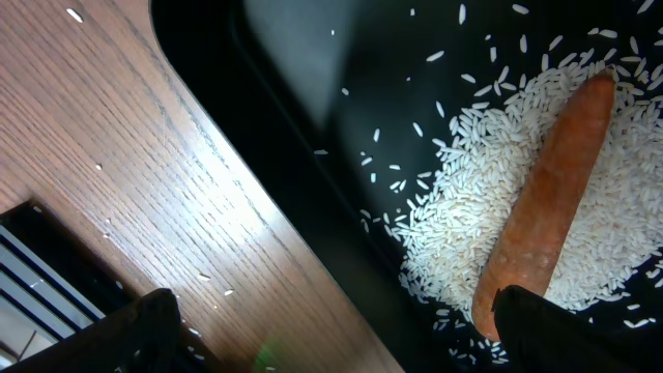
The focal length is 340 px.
The fingertips would draw level with the carrot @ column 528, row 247 after a forward move of 4.7 centimeters.
For the jaws to reach the black tray @ column 263, row 63, they need to travel 3.0 centimeters to the left, 5.6 centimeters up and 8.3 centimeters forward.
Measured left/right from the fingertips, the carrot sits 8.4 centimeters to the right.
